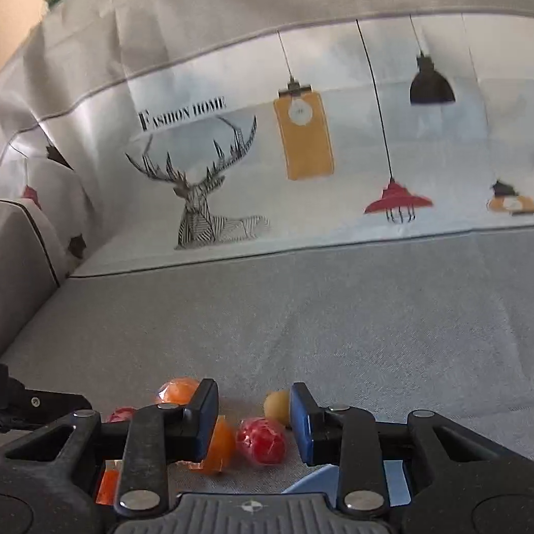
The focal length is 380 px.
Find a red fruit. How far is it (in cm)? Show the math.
Location: (260, 438)
Endpoints: (236, 441), (285, 441)
Size in the image = 285 - 236 = 49 px
Actual size ~ 3.0 cm
Distance = focal length * actual size / size in the image = 380 * 3.0 / 49 = 23.3 cm
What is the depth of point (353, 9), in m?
0.348
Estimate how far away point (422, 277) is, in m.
0.314
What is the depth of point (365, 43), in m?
0.367
